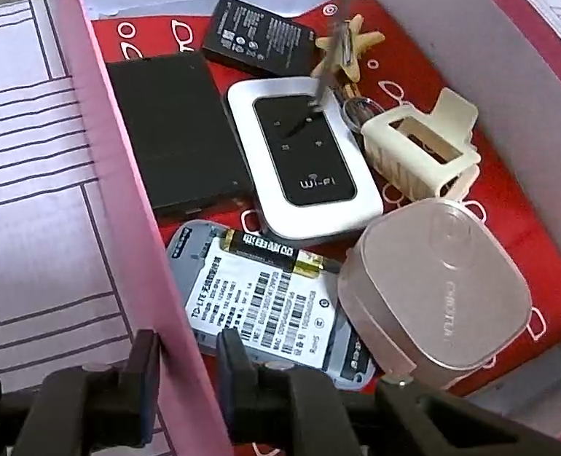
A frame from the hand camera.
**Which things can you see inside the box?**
Dark rectangular objects, a white device with a black panel, a grey object with a printed label, a rounded beige case, a cream plastic piece, a metal ring and a yellowish star-shaped item

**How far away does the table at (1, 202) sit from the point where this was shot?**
24 centimetres

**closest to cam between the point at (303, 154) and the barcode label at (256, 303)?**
the barcode label

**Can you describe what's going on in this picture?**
A pink-edged box with a red patterned lining holds a collection of small items, including dark rectangular pieces, a white device with a black panel, a label-covered grey object and a rounded beige case. Dark gripper parts show along the bottom edge. Outside the box on the left is a pale surface with dark lines.

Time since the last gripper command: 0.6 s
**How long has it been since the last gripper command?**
It has been 0.6 seconds since the last gripper command.

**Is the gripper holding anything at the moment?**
Nothing clearly in its grip

